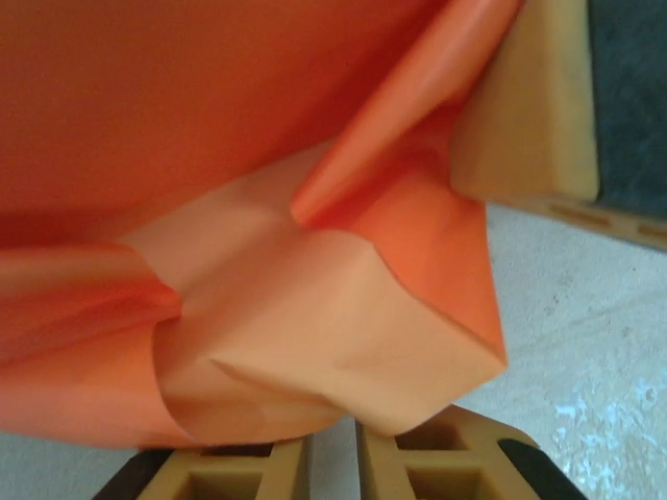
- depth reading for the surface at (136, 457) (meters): 0.061
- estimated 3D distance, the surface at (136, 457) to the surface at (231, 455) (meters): 0.015
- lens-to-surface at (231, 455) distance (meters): 0.062
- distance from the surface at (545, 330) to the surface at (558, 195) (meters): 0.091
